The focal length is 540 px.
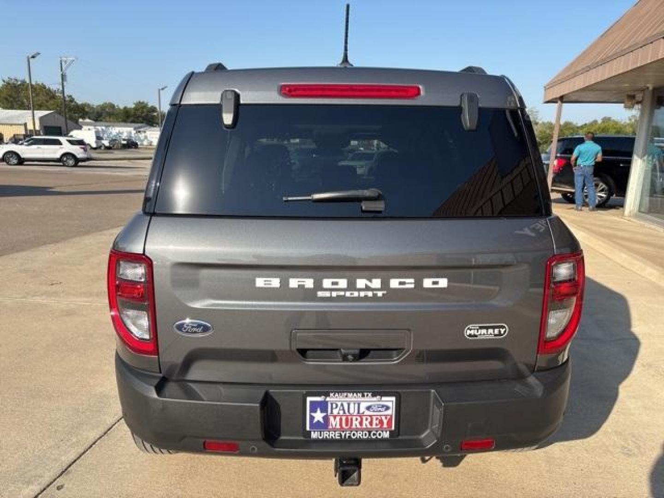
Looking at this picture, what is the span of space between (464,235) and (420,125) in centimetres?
51

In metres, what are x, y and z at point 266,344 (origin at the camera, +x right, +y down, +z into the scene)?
(-0.25, 0.36, 2.06)

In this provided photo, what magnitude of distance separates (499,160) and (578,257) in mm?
507

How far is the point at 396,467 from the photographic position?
283 cm

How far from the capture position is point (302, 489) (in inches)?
104

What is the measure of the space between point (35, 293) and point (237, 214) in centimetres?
470

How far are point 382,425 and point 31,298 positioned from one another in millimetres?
4815

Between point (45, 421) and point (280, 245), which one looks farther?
point (45, 421)

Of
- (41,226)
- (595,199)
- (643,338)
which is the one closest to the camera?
(643,338)

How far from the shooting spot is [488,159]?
7.27ft

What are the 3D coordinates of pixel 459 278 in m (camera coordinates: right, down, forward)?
(0.49, 0.11, 2.05)

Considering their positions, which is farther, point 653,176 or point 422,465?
point 653,176

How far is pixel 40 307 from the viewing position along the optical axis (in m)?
5.32

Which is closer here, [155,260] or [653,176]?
[155,260]

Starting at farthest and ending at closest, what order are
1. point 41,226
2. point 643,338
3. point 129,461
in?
point 41,226
point 643,338
point 129,461

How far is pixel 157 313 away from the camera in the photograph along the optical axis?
2.07m

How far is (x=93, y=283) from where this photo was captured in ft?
20.5

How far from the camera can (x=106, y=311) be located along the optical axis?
525 centimetres

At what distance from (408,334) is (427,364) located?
15cm

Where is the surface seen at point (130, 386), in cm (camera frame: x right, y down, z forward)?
(-81, 55, 216)

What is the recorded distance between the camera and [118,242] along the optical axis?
2148 millimetres

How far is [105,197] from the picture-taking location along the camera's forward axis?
638 inches

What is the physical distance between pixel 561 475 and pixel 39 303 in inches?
195
